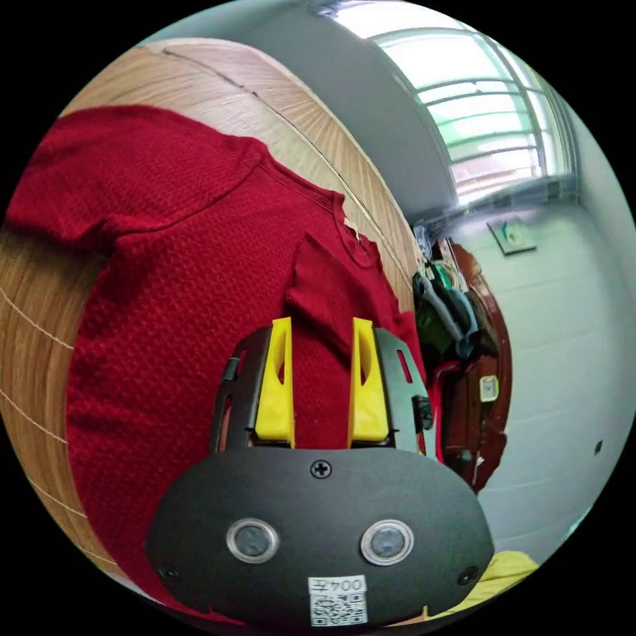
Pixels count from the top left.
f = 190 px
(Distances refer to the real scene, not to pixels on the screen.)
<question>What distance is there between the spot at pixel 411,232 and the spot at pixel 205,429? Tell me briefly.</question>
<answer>Roughly 1.627 meters in a straight line.</answer>
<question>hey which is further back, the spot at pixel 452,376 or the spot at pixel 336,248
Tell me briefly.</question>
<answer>The more distant is the spot at pixel 452,376.</answer>
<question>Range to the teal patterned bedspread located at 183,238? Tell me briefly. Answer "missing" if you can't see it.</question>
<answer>missing</answer>
